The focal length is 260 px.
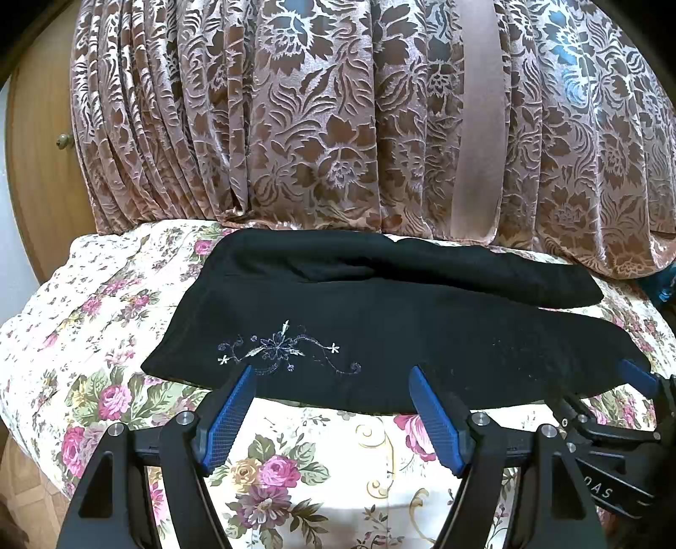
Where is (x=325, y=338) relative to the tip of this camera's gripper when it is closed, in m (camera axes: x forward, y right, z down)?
(0.155, -0.008, 0.015)

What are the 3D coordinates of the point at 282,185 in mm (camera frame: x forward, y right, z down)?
(493, -102, -224)

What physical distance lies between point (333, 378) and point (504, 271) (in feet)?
1.105

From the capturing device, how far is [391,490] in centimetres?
15.9

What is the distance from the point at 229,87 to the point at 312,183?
27.2 cm

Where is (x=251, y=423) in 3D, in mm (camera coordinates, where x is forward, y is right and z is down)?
(208, -74, 117)

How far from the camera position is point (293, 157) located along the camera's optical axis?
44.2 centimetres

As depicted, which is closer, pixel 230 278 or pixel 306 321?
pixel 306 321

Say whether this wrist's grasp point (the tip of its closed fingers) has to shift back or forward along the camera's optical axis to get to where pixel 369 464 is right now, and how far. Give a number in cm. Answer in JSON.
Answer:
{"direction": "forward", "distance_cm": 4.9}

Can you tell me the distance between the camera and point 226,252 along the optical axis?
42.9 cm

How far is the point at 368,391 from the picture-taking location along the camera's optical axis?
9.30 inches

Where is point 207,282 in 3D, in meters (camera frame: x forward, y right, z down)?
(0.376, -0.197, -0.019)

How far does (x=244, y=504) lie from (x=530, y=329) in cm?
39.9

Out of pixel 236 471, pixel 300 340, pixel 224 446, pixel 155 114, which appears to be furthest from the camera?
pixel 155 114

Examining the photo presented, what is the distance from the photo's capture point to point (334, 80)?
352 mm

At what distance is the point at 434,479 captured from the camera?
163 mm

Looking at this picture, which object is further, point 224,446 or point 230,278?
point 230,278

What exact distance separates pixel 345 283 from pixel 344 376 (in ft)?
0.508

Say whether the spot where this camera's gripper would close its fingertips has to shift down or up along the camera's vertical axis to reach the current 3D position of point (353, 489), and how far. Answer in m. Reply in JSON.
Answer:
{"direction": "down", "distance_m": 0.118}

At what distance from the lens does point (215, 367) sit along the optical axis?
0.812 feet

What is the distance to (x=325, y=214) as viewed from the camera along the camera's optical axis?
538 mm

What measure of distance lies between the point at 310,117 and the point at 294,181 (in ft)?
0.447

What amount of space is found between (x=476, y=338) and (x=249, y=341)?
0.271 metres

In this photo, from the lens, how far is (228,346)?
0.271 m

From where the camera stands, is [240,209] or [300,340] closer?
[300,340]

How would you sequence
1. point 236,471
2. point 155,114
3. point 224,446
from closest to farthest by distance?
point 224,446 → point 236,471 → point 155,114

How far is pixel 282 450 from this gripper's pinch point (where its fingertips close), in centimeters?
12.0
